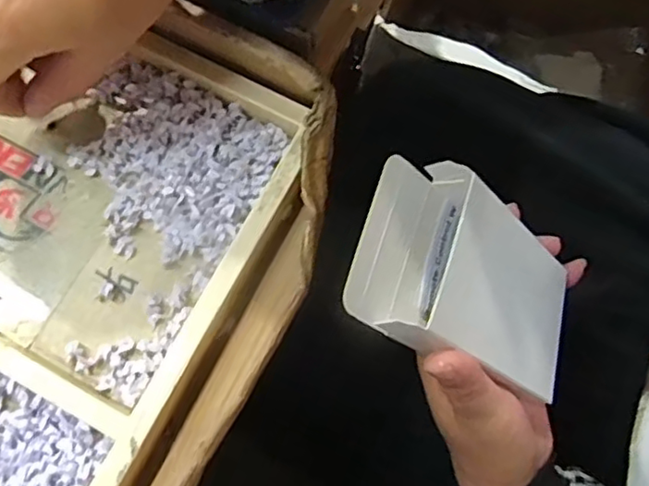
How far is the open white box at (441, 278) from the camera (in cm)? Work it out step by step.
Endpoints: (362, 228), (563, 308)
Physical span ≈ 9.6 cm
Span in the image = √((563 - 362)² + (308 - 228)²) = 216 px
Focal length ≈ 620 px
Distance = focal length × physical span / span in the image = 620 × 9.6 / 216 = 27.6 cm
